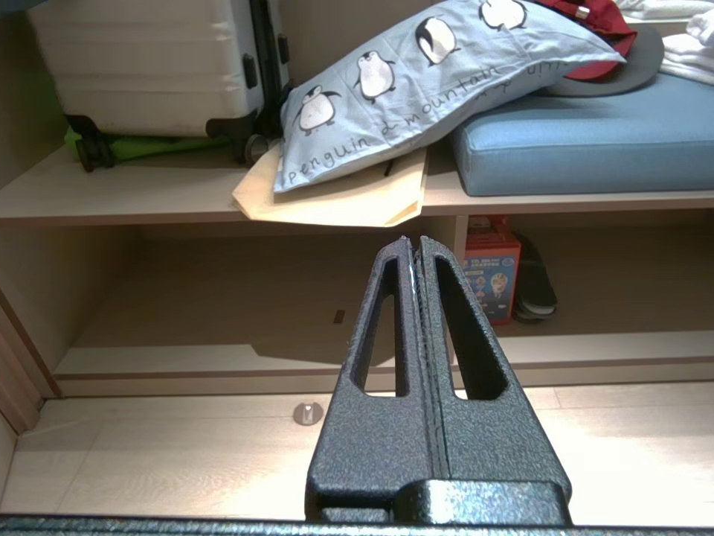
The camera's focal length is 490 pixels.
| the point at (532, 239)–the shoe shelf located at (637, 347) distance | 38.8 cm |
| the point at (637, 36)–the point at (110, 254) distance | 121.6 cm |
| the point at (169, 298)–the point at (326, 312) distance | 36.9 cm |
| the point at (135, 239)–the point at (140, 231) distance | 2.8 cm |
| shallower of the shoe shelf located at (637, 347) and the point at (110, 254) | The shoe shelf located at (637, 347) |
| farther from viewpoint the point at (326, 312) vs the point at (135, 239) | The point at (135, 239) |
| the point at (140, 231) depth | 128.9 cm |
